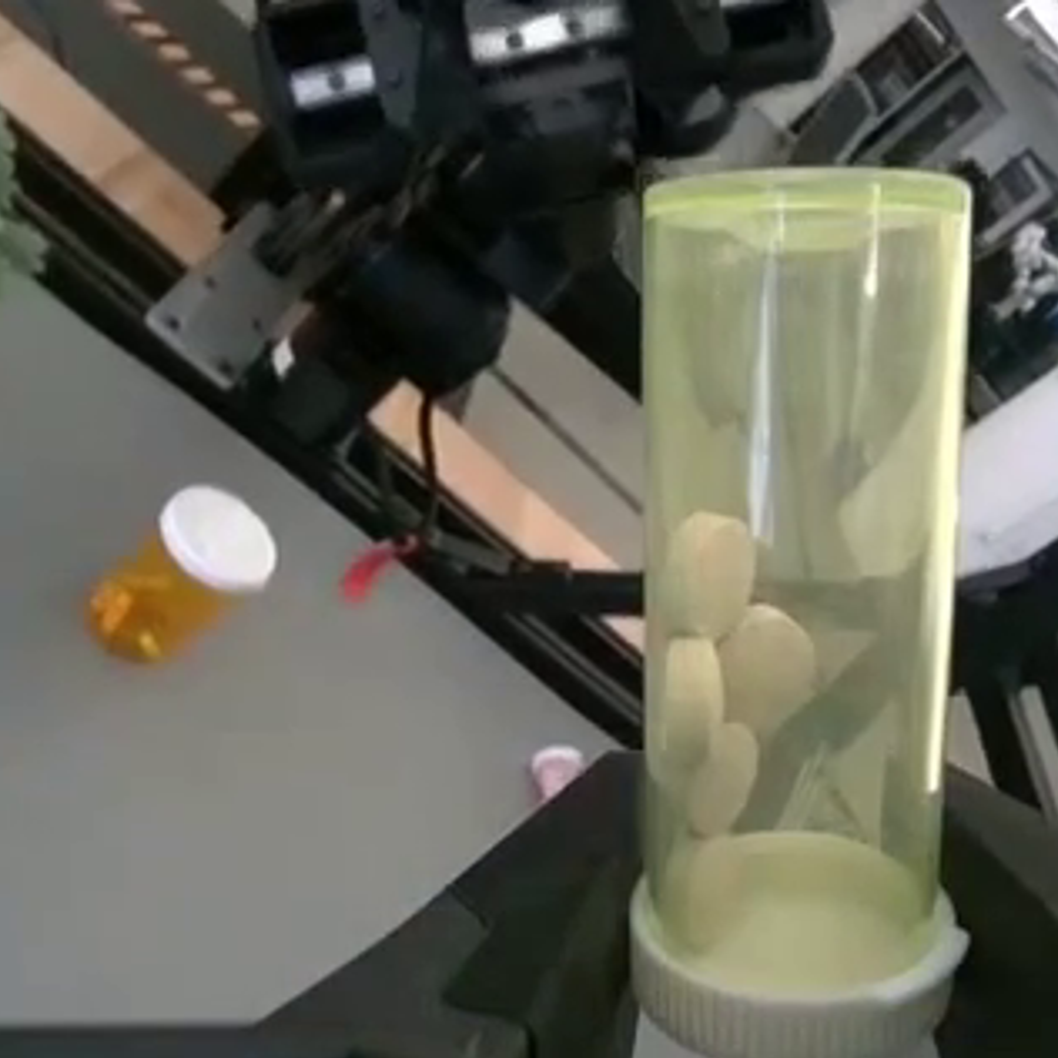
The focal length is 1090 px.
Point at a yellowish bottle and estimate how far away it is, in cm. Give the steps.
Location: (795, 604)
Edge pixels: (644, 619), (952, 619)
Apparent size = 952 − 644 = 308 px
Actual size ≈ 2.3 cm
Depth = focal length × actual size / apparent size = 1090 × 2.3 / 308 = 8.1 cm
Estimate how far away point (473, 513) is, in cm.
66.8
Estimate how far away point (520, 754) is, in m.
0.590
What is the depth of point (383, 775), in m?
0.501
